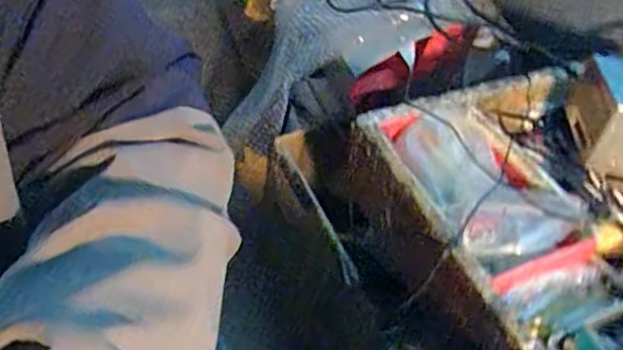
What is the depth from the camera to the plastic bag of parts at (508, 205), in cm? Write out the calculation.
Opposite edges: (401, 133), (552, 247)
True size parallel to the image plane ~ 17.9 cm
Size in the image = sqrt((552 - 401)**2 + (247 - 133)**2) = 189 px
Focal length ~ 580 px
Distance = focal length * true size / size in the image = 580 * 17.9 / 189 = 54.9 cm
